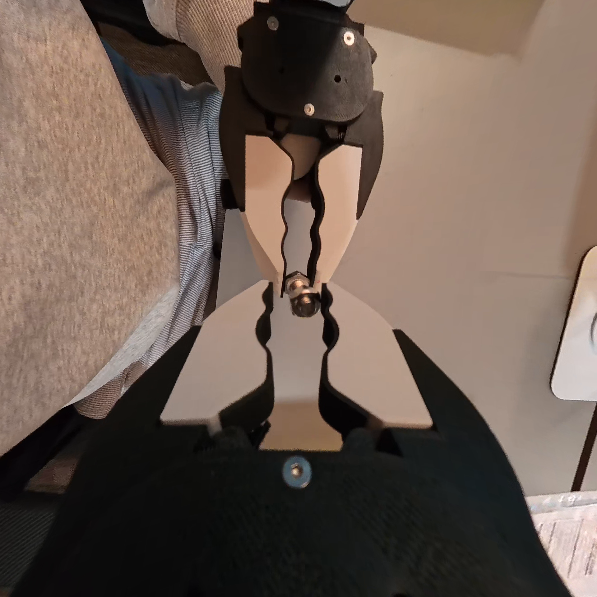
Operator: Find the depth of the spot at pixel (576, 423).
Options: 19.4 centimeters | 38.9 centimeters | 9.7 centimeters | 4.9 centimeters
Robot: 38.9 centimeters
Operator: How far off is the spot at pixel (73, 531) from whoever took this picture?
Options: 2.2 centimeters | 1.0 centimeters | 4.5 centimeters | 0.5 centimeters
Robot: 4.5 centimeters
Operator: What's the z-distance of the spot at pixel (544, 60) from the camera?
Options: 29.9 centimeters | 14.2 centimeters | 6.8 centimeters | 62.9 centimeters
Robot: 29.9 centimeters
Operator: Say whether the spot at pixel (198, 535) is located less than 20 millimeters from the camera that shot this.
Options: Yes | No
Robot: No
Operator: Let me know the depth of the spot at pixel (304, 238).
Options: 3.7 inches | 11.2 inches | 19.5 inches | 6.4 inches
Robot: 11.2 inches
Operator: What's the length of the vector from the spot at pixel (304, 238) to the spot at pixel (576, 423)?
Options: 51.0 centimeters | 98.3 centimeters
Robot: 51.0 centimeters
